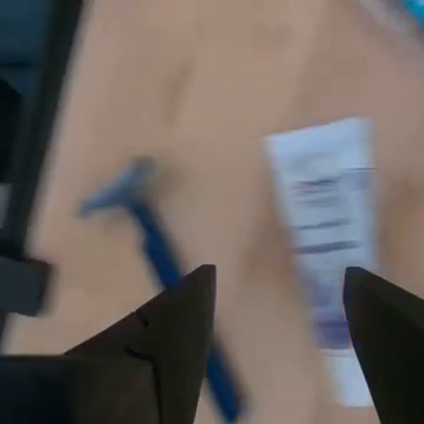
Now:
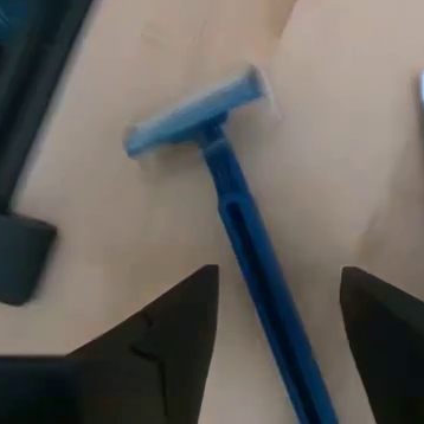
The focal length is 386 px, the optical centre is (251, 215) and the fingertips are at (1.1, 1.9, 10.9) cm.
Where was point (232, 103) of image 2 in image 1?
[133, 183]
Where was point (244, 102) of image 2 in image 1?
[140, 181]
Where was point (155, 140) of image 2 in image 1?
[98, 205]
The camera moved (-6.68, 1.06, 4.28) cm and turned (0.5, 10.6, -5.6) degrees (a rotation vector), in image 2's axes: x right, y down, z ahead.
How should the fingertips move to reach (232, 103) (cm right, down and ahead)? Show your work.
Same point in image 1: (133, 183)
Lens distortion: small
Corrected for the turn = (133, 183) rotated by (-0.5, -10.6, 5.6) degrees = (53, 168)
Parallax in x = 53 - 232 = -179 px
Pixels from centre = 53 - 251 = -198 px
Depth = (focal length · move right - pixels from centre · move ahead) / parallax = (386 · (-6.68) - (-198) · 4.28) / (-179) = (-2578.48 - (-847.44)) / (-179) = -1731.04 / (-179) = 9.7 cm
Right of the camera = (x - centre x) · depth / focal length = (232 - 251) · 9.7 / 386 = -0.5 cm
Down from the camera = (y - centre y) · depth / focal length = (103 - 215) · 9.7 / 386 = -2.8 cm
From the fingertips = (right, down, depth) - fingertips = (-0.5, -2.8, 9.7) - (1.1, 1.9, 10.9) = (-1.6, -4.7, -1.2) cm
If I closed now, would that point be between the fingertips? no
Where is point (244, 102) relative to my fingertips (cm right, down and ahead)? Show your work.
Same point in image 1: (140, 181)
Lens distortion: small
Corrected for the turn = (140, 181) rotated by (-0.5, -10.6, 5.6) degrees = (62, 167)
Parallax in x = 62 - 244 = -182 px
Pixels from centre = 62 - 251 = -189 px
Depth = (focal length · move right - pixels from centre · move ahead) / parallax = (386 · (-6.68) - (-189) · 4.28) / (-182) = (-2578.48 - (-808.92)) / (-182) = -1769.56 / (-182) = 9.7 cm
Right of the camera = (x - centre x) · depth / focal length = (244 - 251) · 9.7 / 386 = -0.2 cm
Down from the camera = (y - centre y) · depth / focal length = (102 - 215) · 9.7 / 386 = -2.8 cm
From the fingertips = (right, down, depth) - fingertips = (-0.2, -2.8, 9.7) - (1.1, 1.9, 10.9) = (-1.3, -4.7, -1.2) cm
If I closed now, would that point be between the fingertips? no
